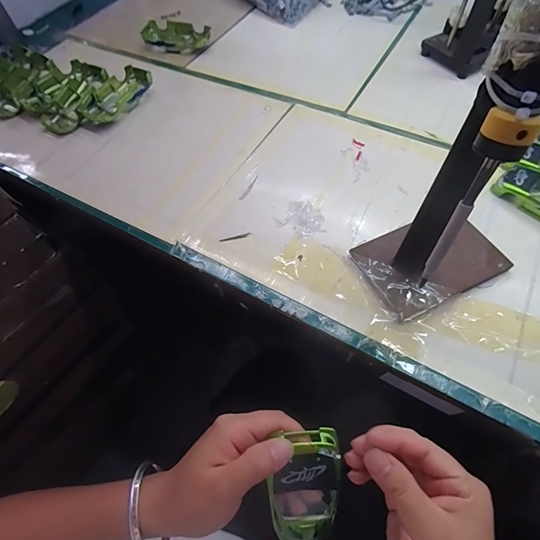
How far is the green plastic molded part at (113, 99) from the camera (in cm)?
55.6
